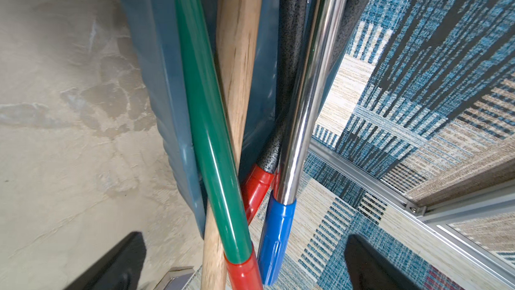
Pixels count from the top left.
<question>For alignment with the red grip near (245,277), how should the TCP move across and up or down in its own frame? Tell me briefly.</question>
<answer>It's 0.1 inches left and 3.3 inches down.</answer>
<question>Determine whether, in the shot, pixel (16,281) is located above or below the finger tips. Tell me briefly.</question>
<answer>Pixel (16,281) appears below the finger tips in the shot.</answer>
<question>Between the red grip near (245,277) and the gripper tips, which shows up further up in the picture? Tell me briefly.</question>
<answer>In the picture, the gripper tips appear further up.</answer>
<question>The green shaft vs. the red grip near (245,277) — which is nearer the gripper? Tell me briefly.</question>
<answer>Go with the green shaft.</answer>
